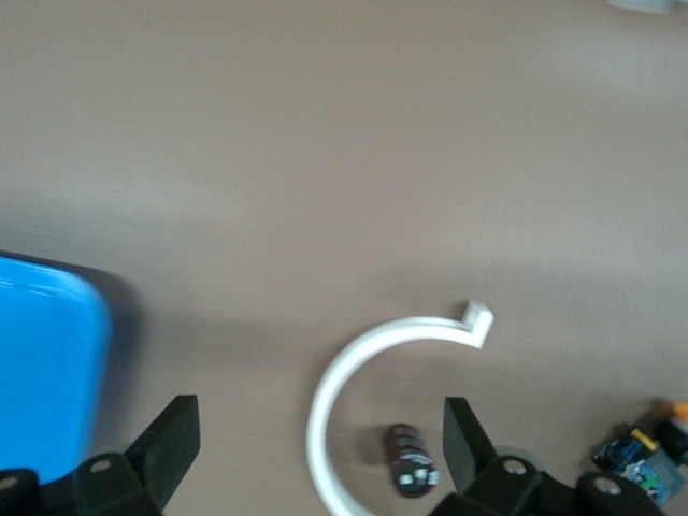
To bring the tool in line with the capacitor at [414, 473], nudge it right.
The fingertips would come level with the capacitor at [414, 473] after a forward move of 82 millimetres.
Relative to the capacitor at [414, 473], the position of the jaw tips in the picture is higher.
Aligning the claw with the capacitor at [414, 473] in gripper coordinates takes 51 millimetres to the right and 74 millimetres down.
